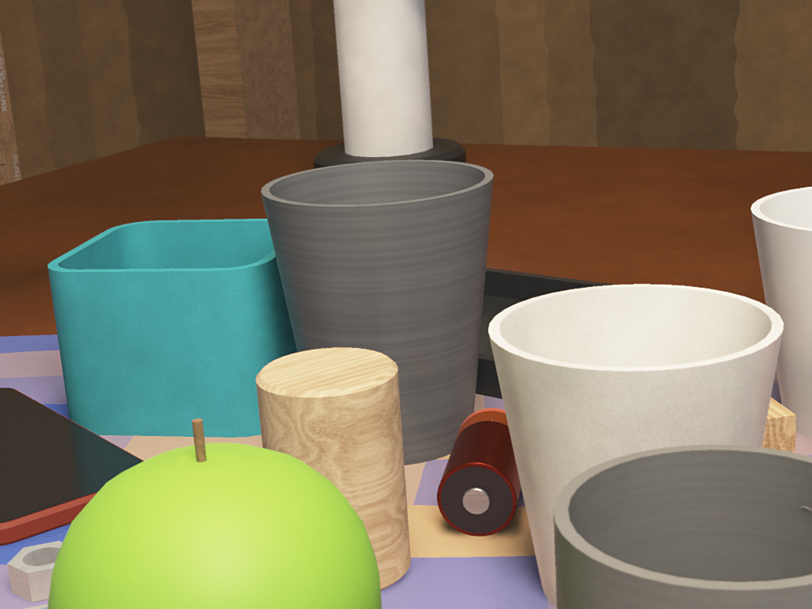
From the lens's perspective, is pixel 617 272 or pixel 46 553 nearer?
pixel 46 553

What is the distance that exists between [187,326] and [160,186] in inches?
22.36

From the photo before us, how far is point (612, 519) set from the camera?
30.3 centimetres

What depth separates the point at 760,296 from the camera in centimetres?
68.7

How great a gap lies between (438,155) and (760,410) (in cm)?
59.0

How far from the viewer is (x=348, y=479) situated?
39.9 cm

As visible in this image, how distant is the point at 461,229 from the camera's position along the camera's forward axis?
48.3 cm

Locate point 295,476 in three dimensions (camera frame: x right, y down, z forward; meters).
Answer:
(-0.026, 0.041, 0.326)

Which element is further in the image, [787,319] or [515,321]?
[787,319]

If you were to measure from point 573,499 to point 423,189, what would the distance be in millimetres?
272

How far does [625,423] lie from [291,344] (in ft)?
0.762

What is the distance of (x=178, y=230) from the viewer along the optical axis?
618 mm

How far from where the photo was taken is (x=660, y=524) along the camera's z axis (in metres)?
0.310

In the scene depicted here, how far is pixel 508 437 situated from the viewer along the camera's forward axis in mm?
465

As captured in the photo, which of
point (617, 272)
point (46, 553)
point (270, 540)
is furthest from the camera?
point (617, 272)

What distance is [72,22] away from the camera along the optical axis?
10.214ft

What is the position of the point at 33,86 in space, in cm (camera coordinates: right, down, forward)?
(-85.9, -50.4, 316.0)
